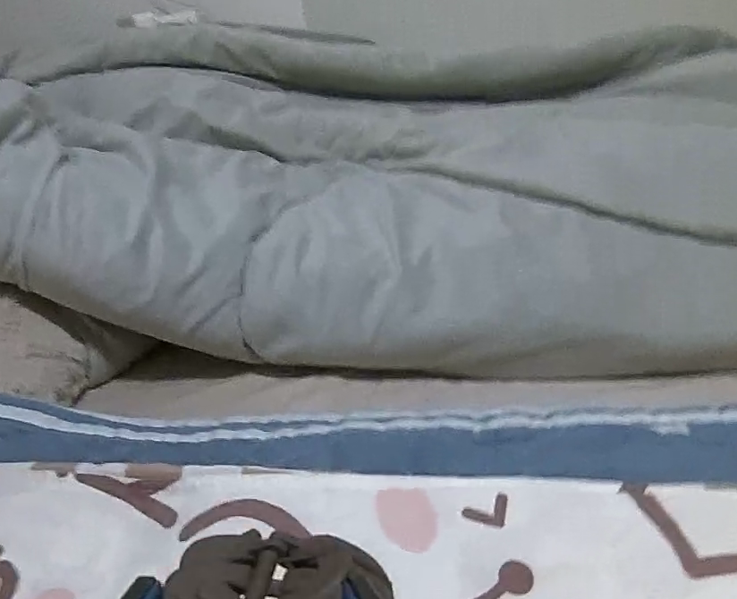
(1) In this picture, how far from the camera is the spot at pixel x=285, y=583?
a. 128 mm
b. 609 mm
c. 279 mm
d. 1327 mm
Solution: a
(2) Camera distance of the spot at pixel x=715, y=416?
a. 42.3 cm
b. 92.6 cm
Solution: a
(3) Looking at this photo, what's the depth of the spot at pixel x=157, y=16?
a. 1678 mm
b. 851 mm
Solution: b
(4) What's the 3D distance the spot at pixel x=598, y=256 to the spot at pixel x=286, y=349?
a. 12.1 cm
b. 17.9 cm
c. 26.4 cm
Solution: c
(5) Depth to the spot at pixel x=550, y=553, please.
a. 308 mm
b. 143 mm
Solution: a
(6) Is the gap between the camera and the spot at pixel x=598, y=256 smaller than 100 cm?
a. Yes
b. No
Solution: a
